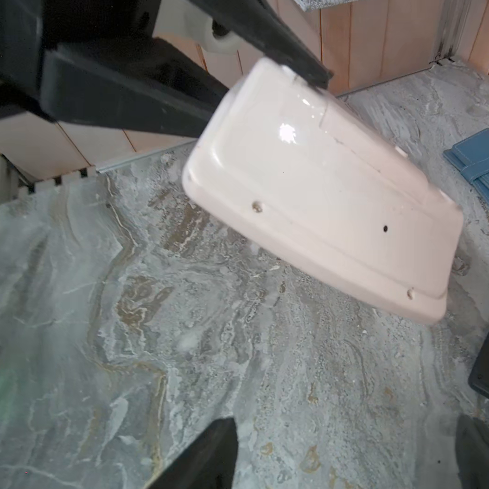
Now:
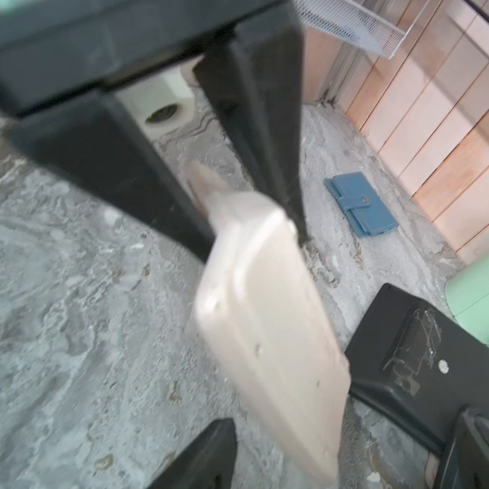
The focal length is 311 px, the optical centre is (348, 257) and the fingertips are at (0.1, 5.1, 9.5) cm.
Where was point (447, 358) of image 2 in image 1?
out of view
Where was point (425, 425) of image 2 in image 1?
out of view
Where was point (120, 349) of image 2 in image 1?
[270, 356]
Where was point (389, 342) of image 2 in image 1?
out of view
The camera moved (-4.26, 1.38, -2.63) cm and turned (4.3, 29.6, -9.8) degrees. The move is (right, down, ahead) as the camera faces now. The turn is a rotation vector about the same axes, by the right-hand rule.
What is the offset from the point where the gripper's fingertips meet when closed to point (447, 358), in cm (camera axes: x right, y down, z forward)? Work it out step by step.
Match in image 1: out of view, so can't triangulate
Estimated depth ≈ 31.3 cm
Right of the camera ≈ 9.9 cm
Down from the camera ≈ 9.5 cm
From the fingertips = (right, down, depth) − fingertips = (9.9, 9.5, 31.3) − (0.1, 5.1, 9.5) = (9.8, 4.4, 21.8) cm
Is that point where the fingertips would close? no
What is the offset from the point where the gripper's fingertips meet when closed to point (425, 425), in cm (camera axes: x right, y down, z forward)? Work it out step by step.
Match in image 1: out of view, so can't triangulate
Estimated depth ≈ 27.0 cm
Right of the camera ≈ 6.7 cm
Down from the camera ≈ 13.6 cm
From the fingertips = (right, down, depth) − fingertips = (6.7, 13.6, 27.0) − (0.1, 5.1, 9.5) = (6.6, 8.5, 17.5) cm
Is that point where the fingertips would close? no
